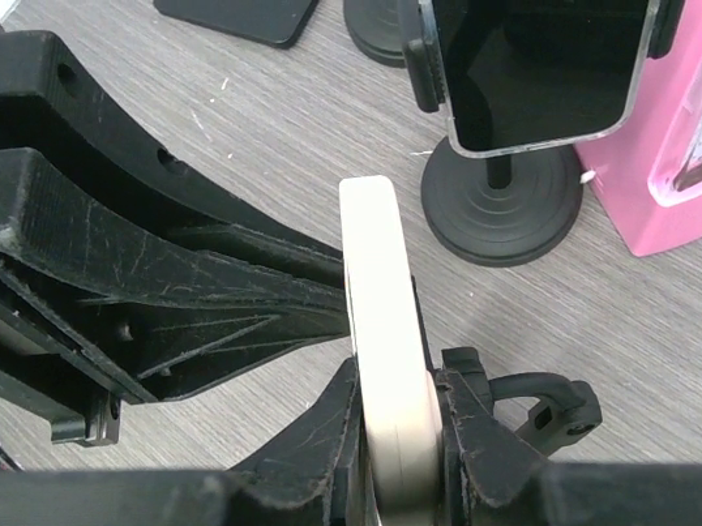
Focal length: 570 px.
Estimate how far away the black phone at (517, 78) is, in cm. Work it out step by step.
Real size ≈ 7.6 cm
Edge pixels: (440, 78), (637, 78)
Size in pixels = 637 - 440 = 197 px
Distance = focal length · real size / size in pixels = 570 · 7.6 / 197 = 22.0 cm
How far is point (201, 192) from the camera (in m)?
0.16
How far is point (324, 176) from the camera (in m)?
0.43
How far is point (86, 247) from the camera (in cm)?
12.2
